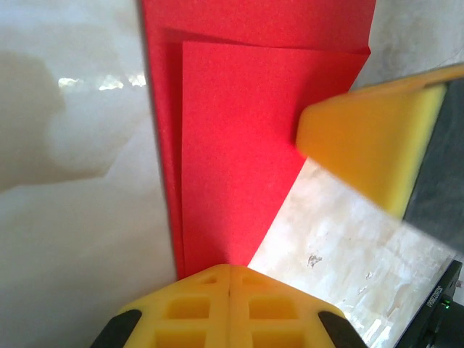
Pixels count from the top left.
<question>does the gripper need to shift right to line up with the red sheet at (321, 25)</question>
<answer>yep</answer>
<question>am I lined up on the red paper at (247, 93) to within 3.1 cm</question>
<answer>nope</answer>
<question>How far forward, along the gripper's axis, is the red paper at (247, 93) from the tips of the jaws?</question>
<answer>1.3 cm</answer>
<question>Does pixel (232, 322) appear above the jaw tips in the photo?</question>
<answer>nope</answer>
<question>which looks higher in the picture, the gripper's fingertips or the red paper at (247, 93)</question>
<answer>the red paper at (247, 93)</answer>
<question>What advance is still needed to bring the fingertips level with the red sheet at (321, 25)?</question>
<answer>3.6 cm</answer>
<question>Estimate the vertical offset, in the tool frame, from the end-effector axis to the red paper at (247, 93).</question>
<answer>up: 5.8 cm</answer>
